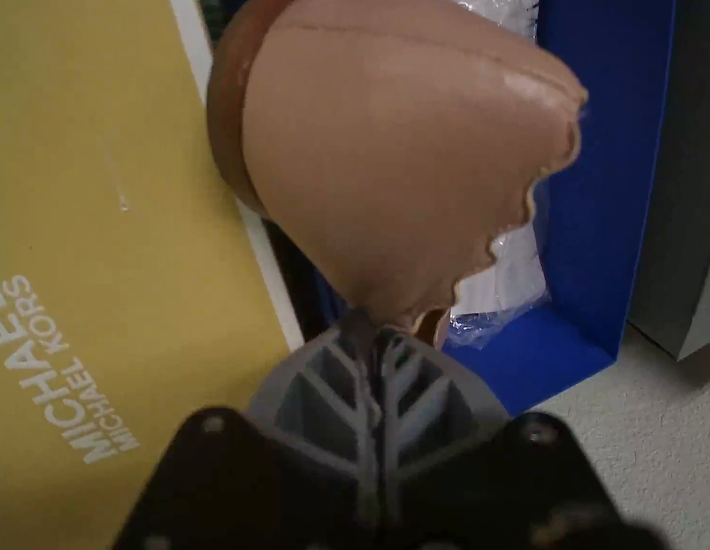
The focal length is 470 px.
Prompt: What depth would a depth sensor at the camera report for the point at (148, 13)?
Response: 90 mm.

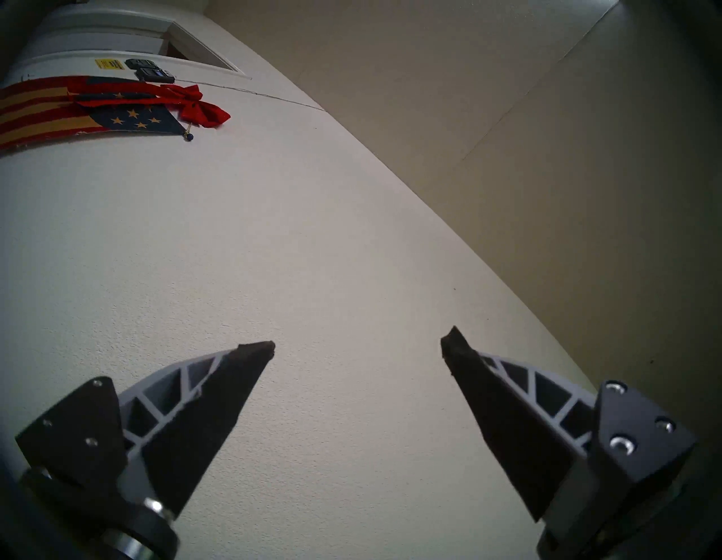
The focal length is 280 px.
Prompt: What depth would a depth sensor at the camera report for the point at (179, 26)?
Response: 1366 mm.

